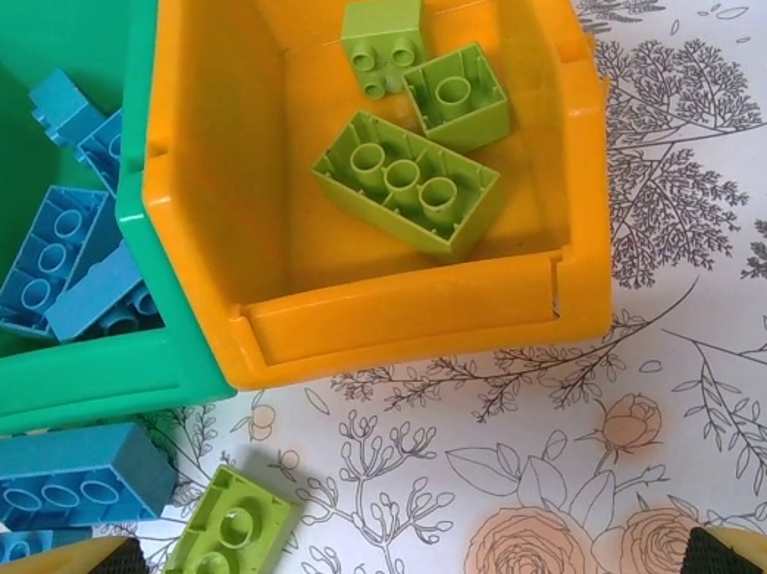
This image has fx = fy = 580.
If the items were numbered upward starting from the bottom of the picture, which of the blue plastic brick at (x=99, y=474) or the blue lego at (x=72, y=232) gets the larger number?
the blue lego
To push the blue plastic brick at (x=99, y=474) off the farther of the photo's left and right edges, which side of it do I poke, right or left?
left
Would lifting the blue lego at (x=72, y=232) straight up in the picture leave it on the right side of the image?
no
